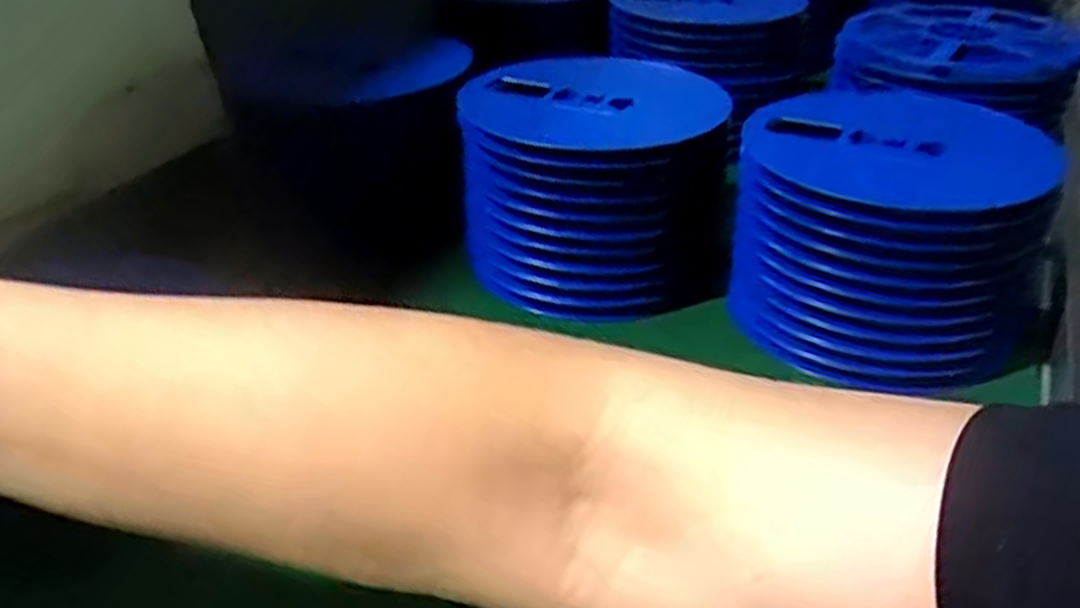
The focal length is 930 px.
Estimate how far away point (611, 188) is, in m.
0.560
